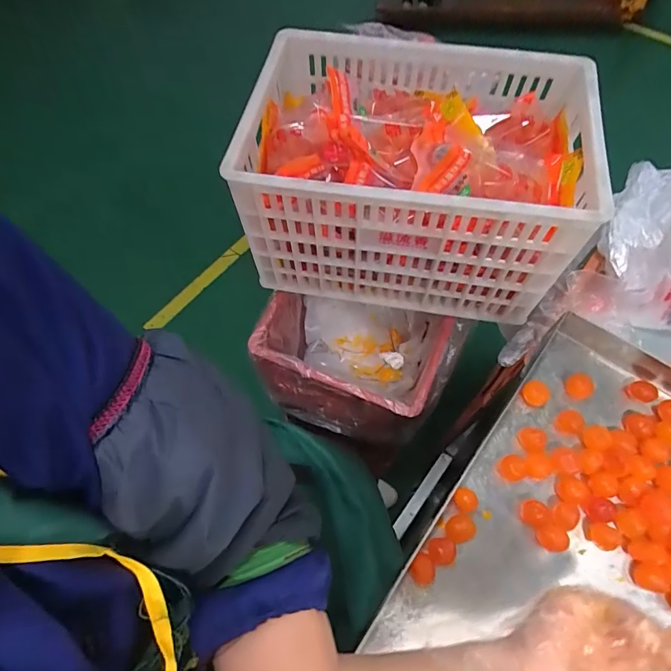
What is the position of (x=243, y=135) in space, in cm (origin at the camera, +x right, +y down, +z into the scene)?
(-11.8, -25.7, 54.6)

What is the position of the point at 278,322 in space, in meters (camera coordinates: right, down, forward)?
(-0.102, -0.023, 0.762)

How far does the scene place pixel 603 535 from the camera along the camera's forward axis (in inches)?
17.83

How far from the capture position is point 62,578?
0.682 feet

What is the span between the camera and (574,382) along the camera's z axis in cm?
53.5

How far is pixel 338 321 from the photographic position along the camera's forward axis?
0.826m

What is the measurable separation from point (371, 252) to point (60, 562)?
20.02 inches

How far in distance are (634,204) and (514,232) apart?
1.237 feet

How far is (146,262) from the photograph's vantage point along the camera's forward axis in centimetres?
111.9

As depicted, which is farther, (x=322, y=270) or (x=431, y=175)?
(x=322, y=270)

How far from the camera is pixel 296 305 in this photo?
802mm

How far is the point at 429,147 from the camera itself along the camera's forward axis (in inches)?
21.49

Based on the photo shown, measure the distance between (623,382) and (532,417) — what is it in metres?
0.128

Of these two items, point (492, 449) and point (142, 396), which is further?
point (492, 449)

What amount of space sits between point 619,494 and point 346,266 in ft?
1.481

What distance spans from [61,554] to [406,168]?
555 mm

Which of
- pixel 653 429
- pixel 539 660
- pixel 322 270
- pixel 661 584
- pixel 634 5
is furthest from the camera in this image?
pixel 634 5

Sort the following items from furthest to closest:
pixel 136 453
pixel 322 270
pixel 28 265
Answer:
pixel 322 270, pixel 136 453, pixel 28 265

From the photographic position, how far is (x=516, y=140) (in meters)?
0.601

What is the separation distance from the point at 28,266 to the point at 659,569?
1.953ft

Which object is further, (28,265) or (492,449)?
(492,449)

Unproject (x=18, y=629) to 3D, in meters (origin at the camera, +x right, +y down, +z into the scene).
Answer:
(-0.131, 0.121, 0.176)

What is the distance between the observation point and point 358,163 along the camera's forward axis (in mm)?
526
